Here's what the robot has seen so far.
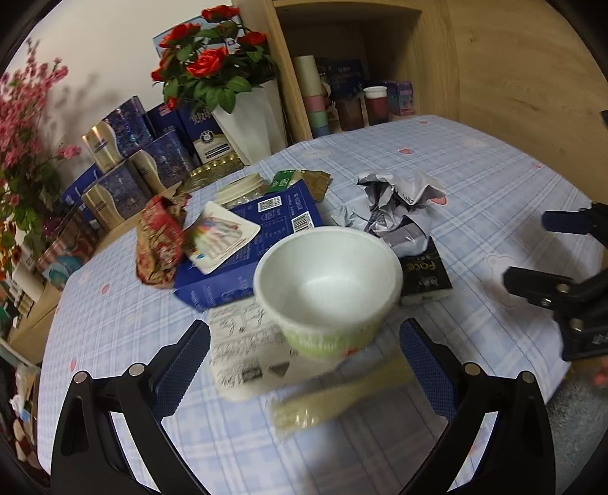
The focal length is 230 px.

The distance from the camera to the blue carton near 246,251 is 20.4 cm.
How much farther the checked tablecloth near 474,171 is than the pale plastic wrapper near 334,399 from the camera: 15.9 cm.
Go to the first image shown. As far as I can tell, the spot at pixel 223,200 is 33.6 cm from the camera.
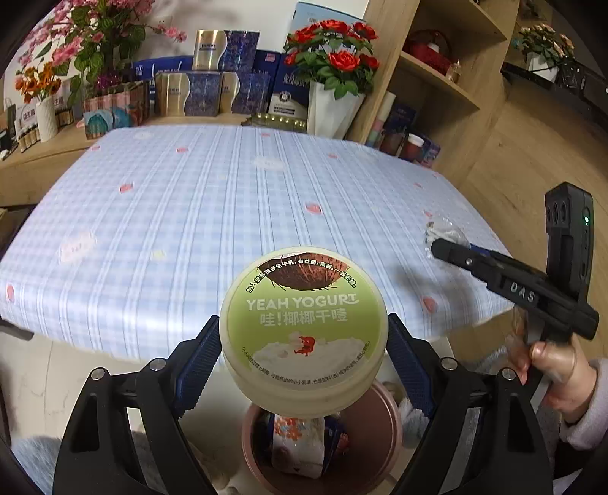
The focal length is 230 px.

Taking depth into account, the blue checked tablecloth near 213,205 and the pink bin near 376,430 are 48.9 cm apart.
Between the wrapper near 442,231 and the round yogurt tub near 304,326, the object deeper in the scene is the wrapper.
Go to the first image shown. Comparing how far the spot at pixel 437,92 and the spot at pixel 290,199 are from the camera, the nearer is the spot at pixel 290,199.
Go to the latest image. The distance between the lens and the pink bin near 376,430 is 33.7 cm.
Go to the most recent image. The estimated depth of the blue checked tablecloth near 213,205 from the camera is 31.8 cm.
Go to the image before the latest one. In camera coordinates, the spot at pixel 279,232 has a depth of 21.1 cm.
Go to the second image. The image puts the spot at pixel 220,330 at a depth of 9.8 cm.
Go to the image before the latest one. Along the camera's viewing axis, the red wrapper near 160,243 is 21.7 cm out.
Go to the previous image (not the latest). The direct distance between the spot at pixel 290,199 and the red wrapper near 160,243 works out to 15.2 cm.
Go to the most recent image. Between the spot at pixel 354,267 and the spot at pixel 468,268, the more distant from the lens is the spot at pixel 468,268.
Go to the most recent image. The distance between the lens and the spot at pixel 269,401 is 8.6 cm.
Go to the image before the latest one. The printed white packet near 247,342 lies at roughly 16.9 cm from the camera.
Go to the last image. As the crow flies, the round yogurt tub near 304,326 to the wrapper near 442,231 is 16.4 cm.
